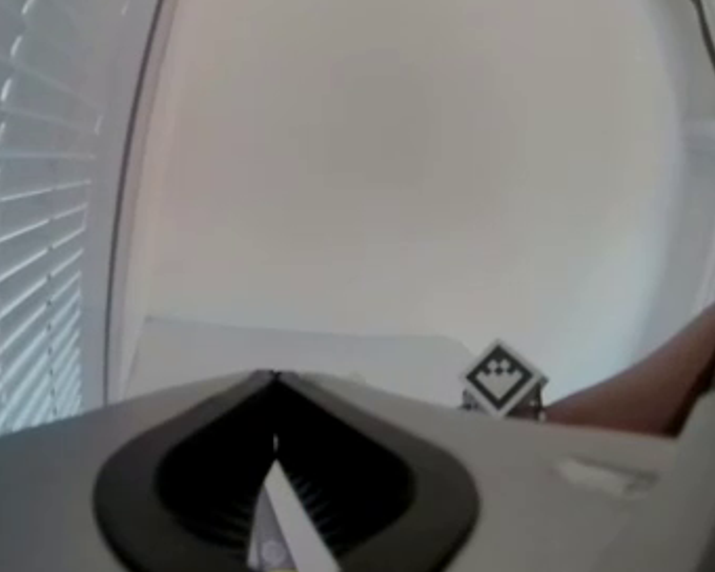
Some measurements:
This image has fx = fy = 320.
camera-to-spot at x=467, y=398 distance	0.352m
range to the spot at x=381, y=118	0.591m
viewer distance to the spot at x=162, y=217	0.495m
more distant of the spot at x=5, y=171 / the spot at x=305, y=274	the spot at x=305, y=274
distance from camera to the spot at x=280, y=133	0.526m
